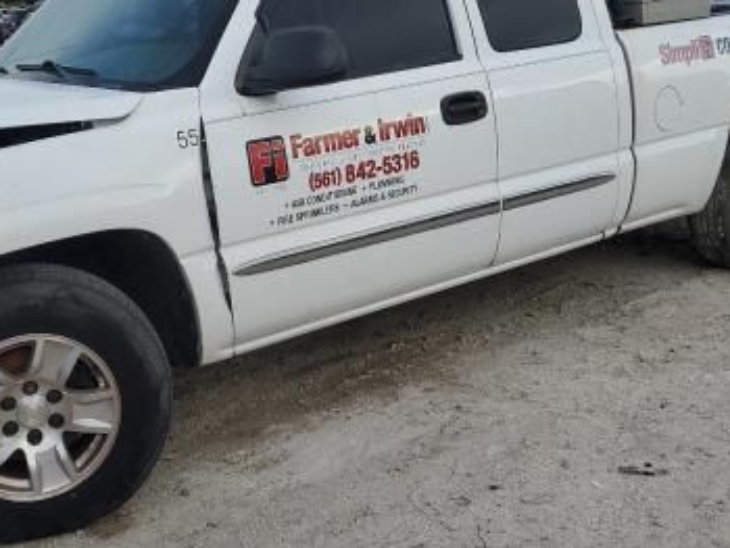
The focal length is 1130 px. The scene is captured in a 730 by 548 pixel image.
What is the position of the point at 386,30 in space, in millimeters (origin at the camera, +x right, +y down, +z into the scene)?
(83, -917, 4226)

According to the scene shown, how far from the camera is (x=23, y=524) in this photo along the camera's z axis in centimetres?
341

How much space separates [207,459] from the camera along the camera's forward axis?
13.4ft

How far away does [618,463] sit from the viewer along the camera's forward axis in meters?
3.90

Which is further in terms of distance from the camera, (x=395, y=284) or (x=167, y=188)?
(x=395, y=284)

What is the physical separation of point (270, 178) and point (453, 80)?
0.94m

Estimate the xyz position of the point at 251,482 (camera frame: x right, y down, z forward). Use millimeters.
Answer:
(-388, 706, 3887)

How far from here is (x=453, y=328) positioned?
5316 millimetres

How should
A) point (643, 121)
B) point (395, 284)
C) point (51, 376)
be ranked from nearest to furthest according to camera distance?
point (51, 376) < point (395, 284) < point (643, 121)

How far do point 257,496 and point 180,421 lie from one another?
748 millimetres

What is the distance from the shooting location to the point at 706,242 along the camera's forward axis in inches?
232

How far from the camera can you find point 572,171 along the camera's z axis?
4.84m

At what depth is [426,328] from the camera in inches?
209

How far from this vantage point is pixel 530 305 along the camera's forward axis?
5623 millimetres

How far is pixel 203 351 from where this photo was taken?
12.6ft

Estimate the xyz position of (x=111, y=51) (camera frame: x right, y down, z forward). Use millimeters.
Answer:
(-918, -808, 4021)

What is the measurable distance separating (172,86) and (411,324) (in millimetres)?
2078

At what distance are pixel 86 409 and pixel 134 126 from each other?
89 centimetres

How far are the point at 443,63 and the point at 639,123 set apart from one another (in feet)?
4.00

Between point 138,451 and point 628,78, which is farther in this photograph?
point 628,78

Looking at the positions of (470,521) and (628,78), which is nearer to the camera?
(470,521)

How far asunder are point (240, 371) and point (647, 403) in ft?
5.51

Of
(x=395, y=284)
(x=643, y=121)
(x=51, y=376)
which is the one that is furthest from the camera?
(x=643, y=121)
